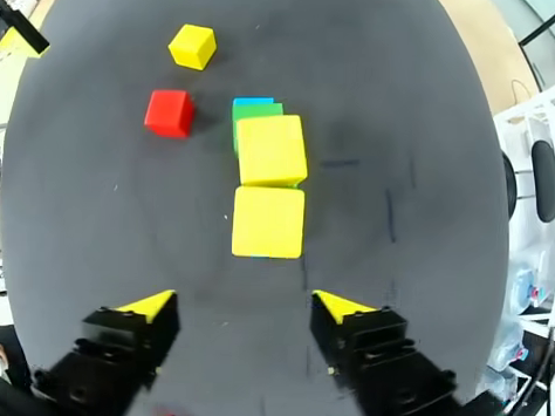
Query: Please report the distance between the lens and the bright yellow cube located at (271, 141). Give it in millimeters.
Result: 109 mm
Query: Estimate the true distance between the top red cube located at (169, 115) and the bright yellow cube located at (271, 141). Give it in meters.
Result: 0.105 m
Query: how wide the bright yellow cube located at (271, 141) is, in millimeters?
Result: 29 mm
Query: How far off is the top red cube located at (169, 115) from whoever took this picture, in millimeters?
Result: 173 mm
